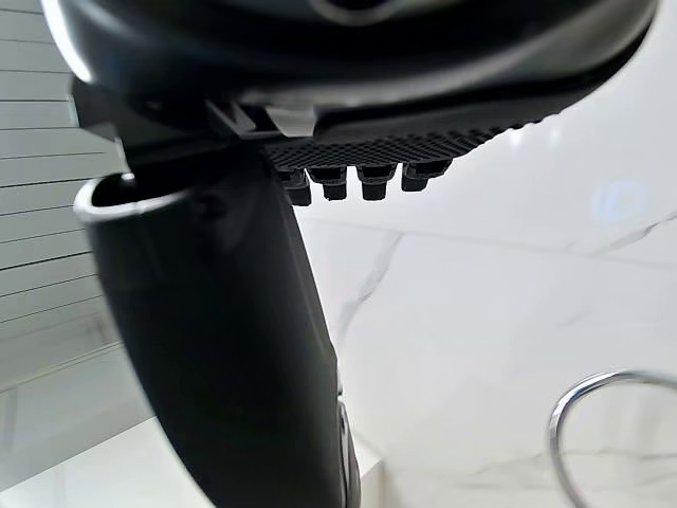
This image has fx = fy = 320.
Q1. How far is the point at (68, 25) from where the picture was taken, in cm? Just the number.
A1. 4.5

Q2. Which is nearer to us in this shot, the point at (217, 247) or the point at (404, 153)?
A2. point at (217, 247)

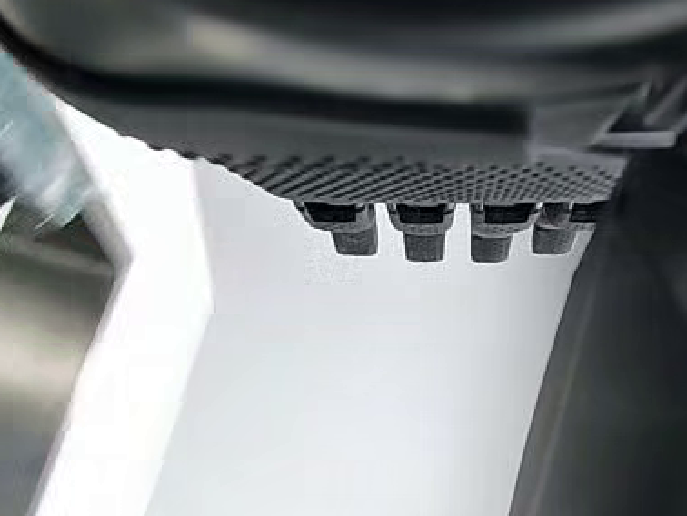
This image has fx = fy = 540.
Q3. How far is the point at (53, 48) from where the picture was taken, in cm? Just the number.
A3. 6.3

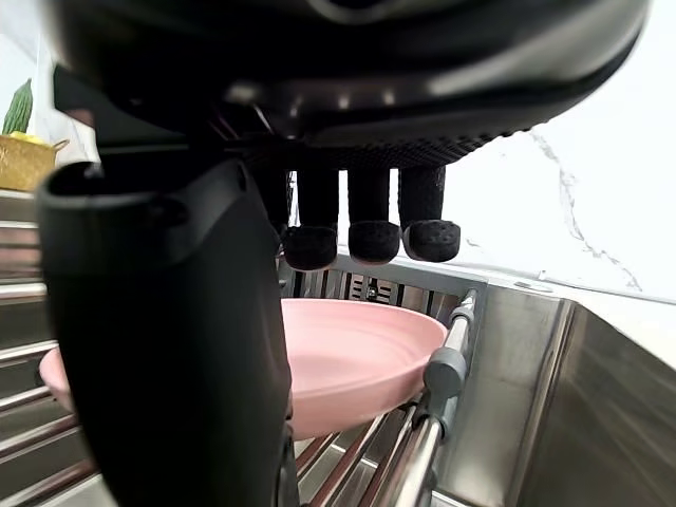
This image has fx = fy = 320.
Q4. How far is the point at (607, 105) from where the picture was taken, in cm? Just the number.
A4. 35.6

